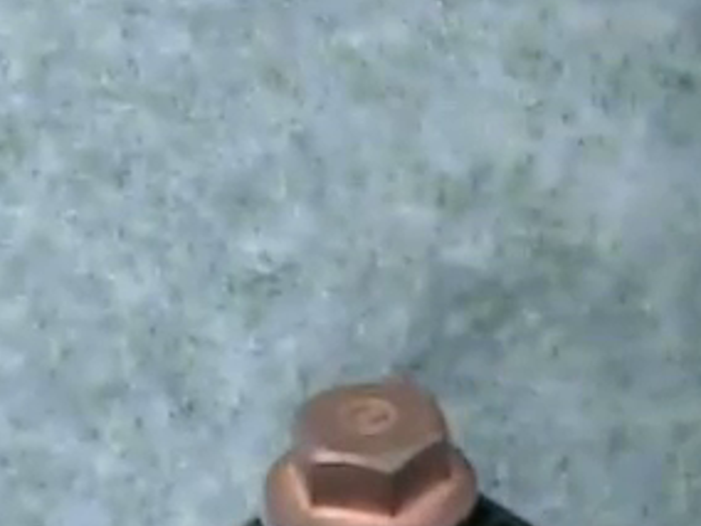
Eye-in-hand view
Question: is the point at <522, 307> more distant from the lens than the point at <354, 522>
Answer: yes

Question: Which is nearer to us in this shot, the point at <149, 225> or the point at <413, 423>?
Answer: the point at <413, 423>

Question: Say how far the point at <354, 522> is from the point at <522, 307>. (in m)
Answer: 0.036 m

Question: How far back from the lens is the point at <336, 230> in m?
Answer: 0.130 m

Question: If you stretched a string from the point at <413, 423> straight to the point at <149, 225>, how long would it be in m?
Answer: 0.041 m

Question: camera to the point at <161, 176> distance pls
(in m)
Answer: 0.130 m

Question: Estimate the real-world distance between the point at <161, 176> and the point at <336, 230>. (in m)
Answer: 0.020 m

